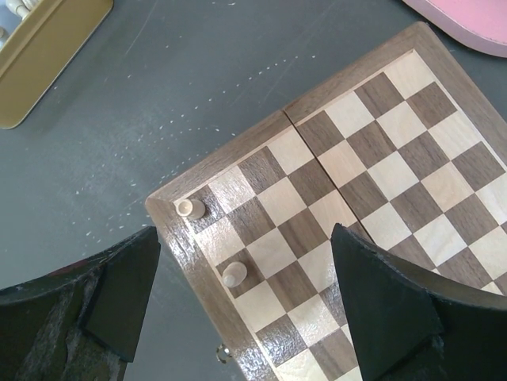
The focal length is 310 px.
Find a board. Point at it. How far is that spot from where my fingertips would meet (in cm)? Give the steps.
Where the fingertips would meet: pixel (245, 235), depth: about 14.9 cm
Board: pixel (373, 159), depth: about 25.2 cm
Forward = object depth - fingertip depth = 25.2 - 14.9 = 10.3 cm
Right of the fingertips: about 10.1 cm
Down from the fingertips: about -4.7 cm
Total distance = sqrt(forward^2 + right^2 + down^2) = sqrt(10.3^2 + 10.1^2 + (-4.7)^2) = 15.2 cm
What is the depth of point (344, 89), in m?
0.26
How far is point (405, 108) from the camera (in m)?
0.26
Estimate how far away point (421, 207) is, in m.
0.24
